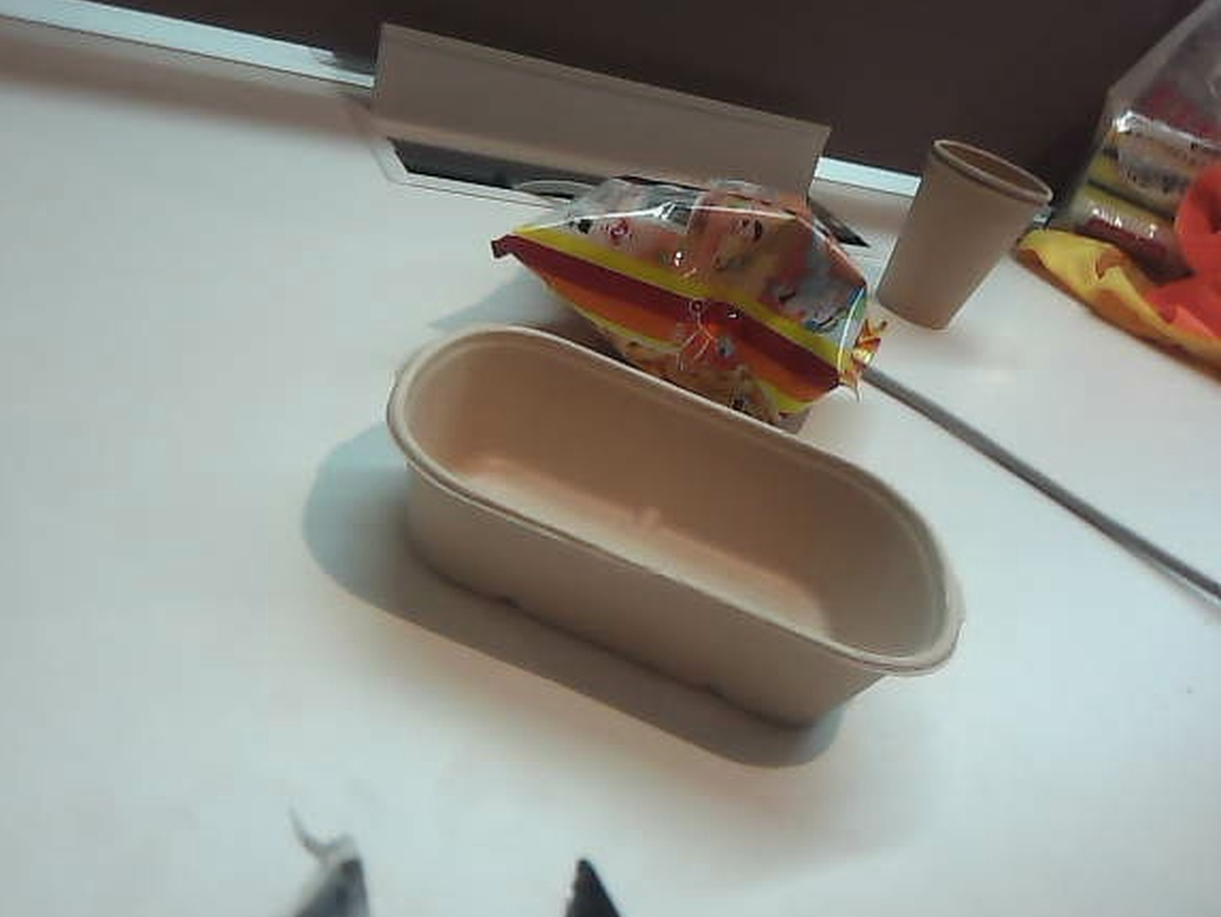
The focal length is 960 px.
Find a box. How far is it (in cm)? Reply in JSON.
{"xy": [564, 581], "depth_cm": 28.7}
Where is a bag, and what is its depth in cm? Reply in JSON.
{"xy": [698, 294], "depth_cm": 41.4}
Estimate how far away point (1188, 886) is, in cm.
31.2
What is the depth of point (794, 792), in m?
0.289
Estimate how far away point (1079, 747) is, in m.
0.348
